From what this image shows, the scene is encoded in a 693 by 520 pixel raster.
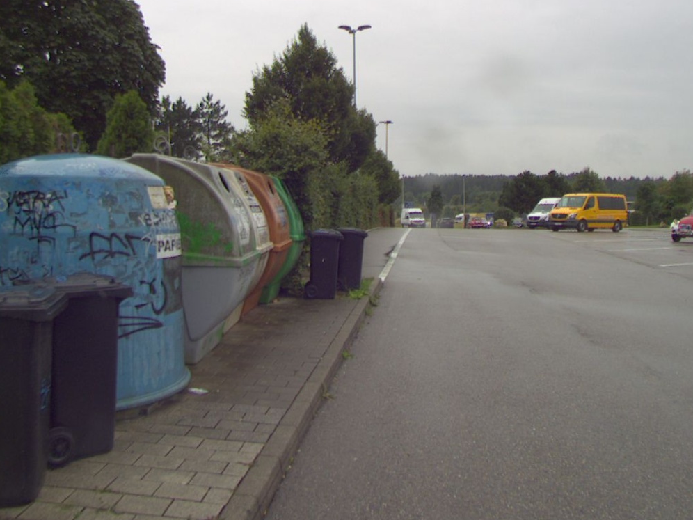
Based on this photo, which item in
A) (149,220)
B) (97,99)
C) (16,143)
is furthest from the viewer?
(97,99)

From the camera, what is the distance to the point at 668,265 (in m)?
16.7

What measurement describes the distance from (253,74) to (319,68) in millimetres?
2005

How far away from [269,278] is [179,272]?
11.6 feet

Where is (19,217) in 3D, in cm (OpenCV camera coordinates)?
(-198, -24, 402)

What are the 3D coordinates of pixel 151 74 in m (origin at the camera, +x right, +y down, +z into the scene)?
(-3.59, -3.26, 12.24)

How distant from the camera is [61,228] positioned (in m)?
4.02

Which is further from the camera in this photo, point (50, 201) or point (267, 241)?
point (267, 241)

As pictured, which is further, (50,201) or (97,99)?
(97,99)

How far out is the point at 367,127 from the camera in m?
27.6

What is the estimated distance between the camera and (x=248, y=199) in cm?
677

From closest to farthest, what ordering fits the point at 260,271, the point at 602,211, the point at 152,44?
the point at 260,271
the point at 152,44
the point at 602,211

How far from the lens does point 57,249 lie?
401 centimetres

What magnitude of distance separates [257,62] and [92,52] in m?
9.80

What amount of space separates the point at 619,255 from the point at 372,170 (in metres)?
23.8

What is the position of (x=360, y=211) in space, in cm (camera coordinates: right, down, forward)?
(56, -203, 3003)

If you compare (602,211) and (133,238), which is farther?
(602,211)

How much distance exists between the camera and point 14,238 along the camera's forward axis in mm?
3996

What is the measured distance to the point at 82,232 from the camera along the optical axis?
403cm

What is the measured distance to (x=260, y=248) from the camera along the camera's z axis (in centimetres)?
652

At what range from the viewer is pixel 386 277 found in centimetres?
1325

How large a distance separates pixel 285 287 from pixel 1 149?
192 inches

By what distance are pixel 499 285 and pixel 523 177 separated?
53.8 m
